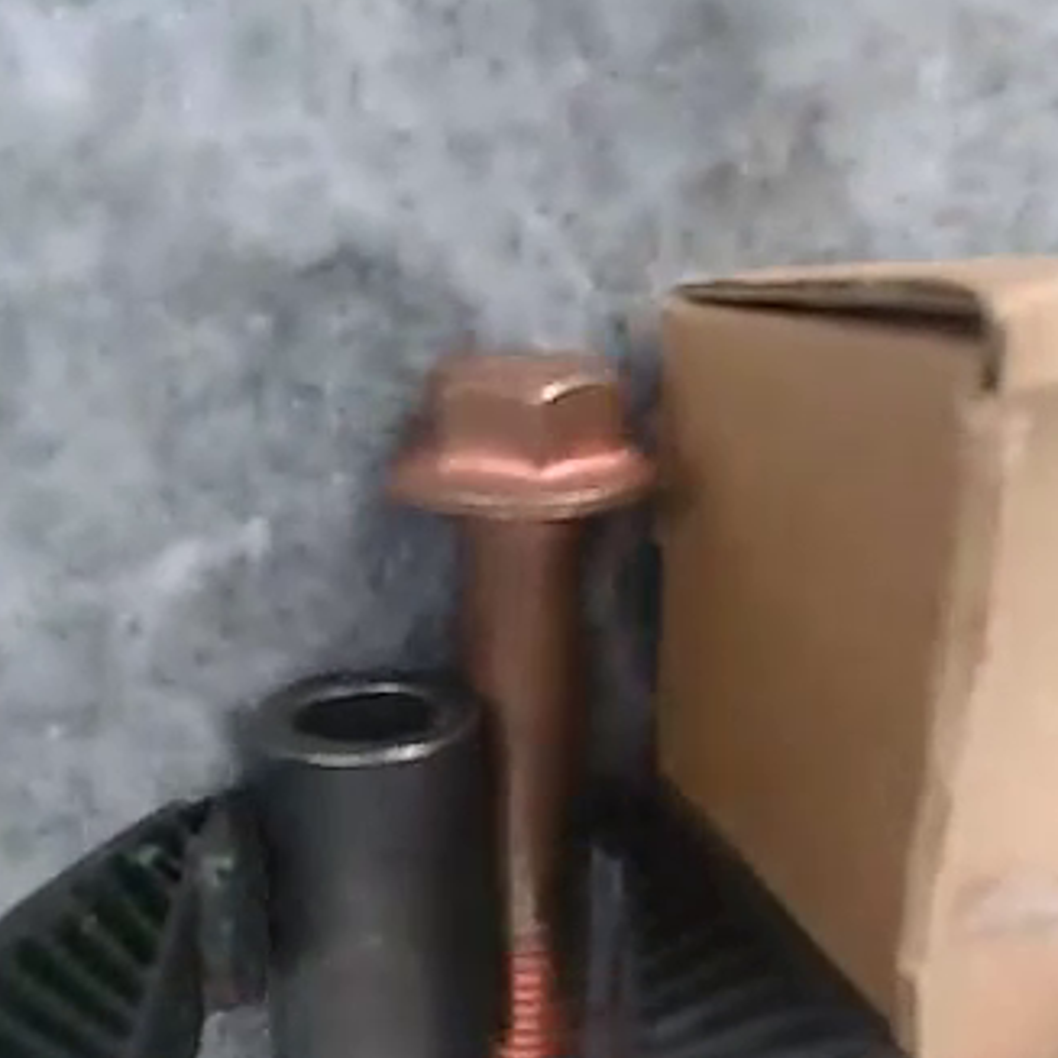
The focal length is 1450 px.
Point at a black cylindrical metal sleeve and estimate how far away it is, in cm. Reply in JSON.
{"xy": [367, 765], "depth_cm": 10.3}
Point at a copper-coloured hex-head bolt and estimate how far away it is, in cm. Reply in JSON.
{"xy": [519, 451], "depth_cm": 10.0}
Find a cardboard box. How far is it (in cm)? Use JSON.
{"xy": [1036, 538], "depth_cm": 12.7}
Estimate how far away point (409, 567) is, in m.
0.120
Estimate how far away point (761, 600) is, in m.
0.102
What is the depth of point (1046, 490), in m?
0.126
